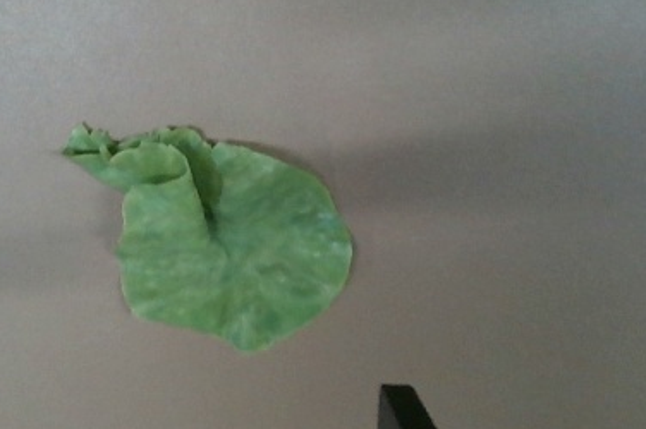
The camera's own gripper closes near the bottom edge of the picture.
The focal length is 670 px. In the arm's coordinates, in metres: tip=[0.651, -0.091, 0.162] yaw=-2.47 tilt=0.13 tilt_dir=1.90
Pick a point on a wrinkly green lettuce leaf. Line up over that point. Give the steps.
Wrinkly green lettuce leaf: at (232, 251)
Spot straight below the gripper: (218, 224)
Gap right in the picture: about 0.007 m
Gap up in the picture: about -0.015 m
Picture right, in the arm's axes = (cos(yaw), sin(yaw)) = (cos(-2.47), sin(-2.47)) = (-0.783, -0.622)
Picture up, in the arm's axes = (-sin(yaw), cos(yaw)) = (0.622, -0.783)
Move = gap right * picture right + gap up * picture up = 0.007 * (-0.783, -0.622) + (-0.015) * (0.622, -0.783) = (-0.015, 0.007) m
Goal = tip + move = (0.651, -0.091) + (-0.015, 0.007) = (0.636, -0.084) m
Distance to move = sqrt((-0.015)^2 + 0.007^2) = 0.017 m
Lined up to begin with (within 0.02 m)? 0.017 < 0.02, so yes
